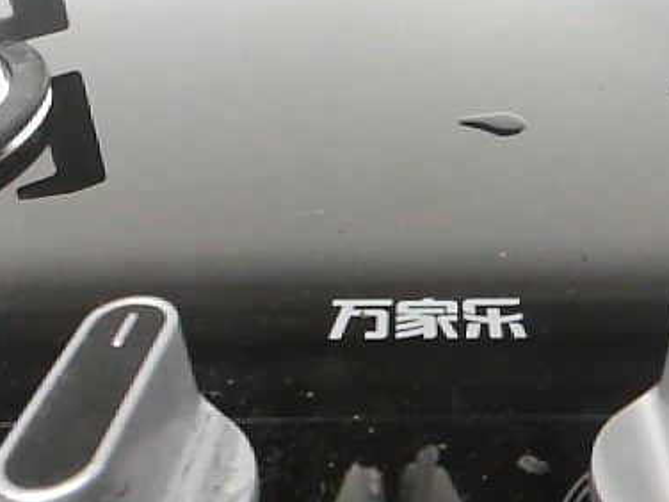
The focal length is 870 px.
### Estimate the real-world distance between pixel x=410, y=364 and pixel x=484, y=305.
1.1in

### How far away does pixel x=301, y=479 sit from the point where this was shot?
6.6in

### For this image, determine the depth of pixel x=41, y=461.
4.7in

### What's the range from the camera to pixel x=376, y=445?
6.8in

